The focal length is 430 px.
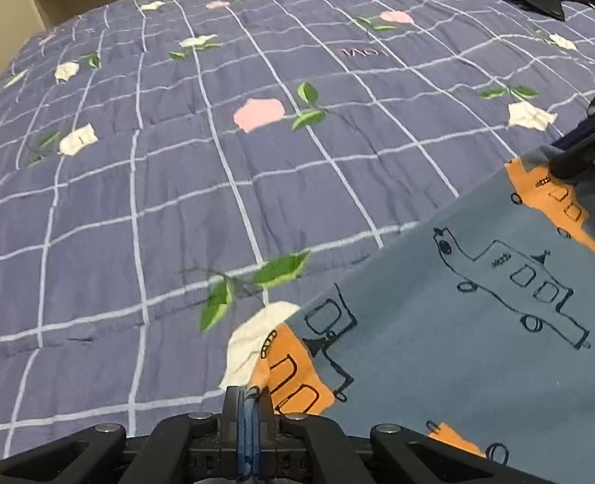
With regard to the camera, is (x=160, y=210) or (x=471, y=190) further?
(x=160, y=210)

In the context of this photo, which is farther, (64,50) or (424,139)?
(64,50)

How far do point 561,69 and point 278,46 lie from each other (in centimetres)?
30.7

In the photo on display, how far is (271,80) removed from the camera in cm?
37.7

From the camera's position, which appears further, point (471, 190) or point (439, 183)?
point (439, 183)

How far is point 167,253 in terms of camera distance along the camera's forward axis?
23.8 cm

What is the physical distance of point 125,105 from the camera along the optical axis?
1.268ft

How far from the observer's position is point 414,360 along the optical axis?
0.171 metres

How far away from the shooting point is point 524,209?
23.6cm

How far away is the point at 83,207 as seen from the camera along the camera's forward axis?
10.95 inches

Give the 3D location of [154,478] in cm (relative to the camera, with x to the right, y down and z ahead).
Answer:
(-2.5, 4.2, 6.5)

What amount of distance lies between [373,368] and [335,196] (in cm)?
11.9

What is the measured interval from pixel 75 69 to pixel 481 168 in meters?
0.524

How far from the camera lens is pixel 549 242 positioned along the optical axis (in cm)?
21.8

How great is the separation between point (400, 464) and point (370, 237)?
164 millimetres

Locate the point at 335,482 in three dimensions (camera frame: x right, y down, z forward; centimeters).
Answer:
(0.8, 4.3, 6.8)

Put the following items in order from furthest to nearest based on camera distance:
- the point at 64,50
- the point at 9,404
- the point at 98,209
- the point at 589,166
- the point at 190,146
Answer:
the point at 64,50
the point at 190,146
the point at 98,209
the point at 589,166
the point at 9,404

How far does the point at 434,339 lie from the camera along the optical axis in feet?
0.583

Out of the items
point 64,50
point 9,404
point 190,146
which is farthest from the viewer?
point 64,50

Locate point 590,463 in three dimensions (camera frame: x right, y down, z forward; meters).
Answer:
(0.127, 0.085, 0.128)

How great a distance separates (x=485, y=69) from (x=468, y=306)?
0.977 feet

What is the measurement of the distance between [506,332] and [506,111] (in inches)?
8.95

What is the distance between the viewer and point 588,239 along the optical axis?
21.7cm
